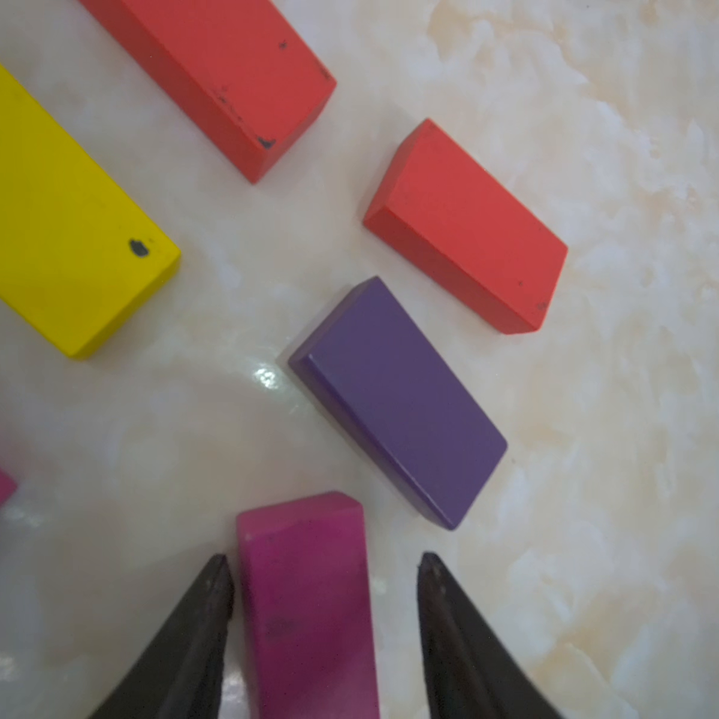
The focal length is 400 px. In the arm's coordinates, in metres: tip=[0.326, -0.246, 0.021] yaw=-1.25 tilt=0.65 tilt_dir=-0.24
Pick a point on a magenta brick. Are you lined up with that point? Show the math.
Magenta brick: pixel (309, 597)
Where the gripper would land if lowered vertically: (326, 578)
Offset right in the image ≈ -0.008 m
Offset up in the image ≈ 0.002 m
Image right, in the arm's axes = (cos(yaw), sin(yaw)) = (cos(-1.25), sin(-1.25)) = (0.315, -0.949)
Image up, in the arm's axes = (-sin(yaw), cos(yaw)) = (0.949, 0.315)
Move = offset right × image right + offset up × image up = -0.008 × (0.315, -0.949) + 0.002 × (0.949, 0.315) = (-0.001, 0.008) m
New position = tip + move = (0.326, -0.246) + (-0.001, 0.008) = (0.325, -0.238) m
Distance to move = √((-0.001)² + 0.008²) = 0.008 m
Lined up (within 0.02 m)? 0.008 < 0.02, so yes
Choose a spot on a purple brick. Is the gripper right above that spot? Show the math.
Purple brick: pixel (402, 405)
Where the gripper would land if lowered vertically: (326, 578)
Offset right in the image ≈ 0.019 m
Offset up in the image ≈ 0.038 m
Image right, in the arm's axes = (cos(yaw), sin(yaw)) = (cos(-1.25), sin(-1.25)) = (0.315, -0.949)
Image up, in the arm's axes = (-sin(yaw), cos(yaw)) = (0.949, 0.315)
Move = offset right × image right + offset up × image up = 0.019 × (0.315, -0.949) + 0.038 × (0.949, 0.315) = (0.042, -0.006) m
New position = tip + move = (0.326, -0.246) + (0.042, -0.006) = (0.368, -0.252) m
Distance to move = √(0.042² + (-0.006)²) = 0.042 m
Lined up (within 0.02 m)? 0.042 ≥ 0.02, so no
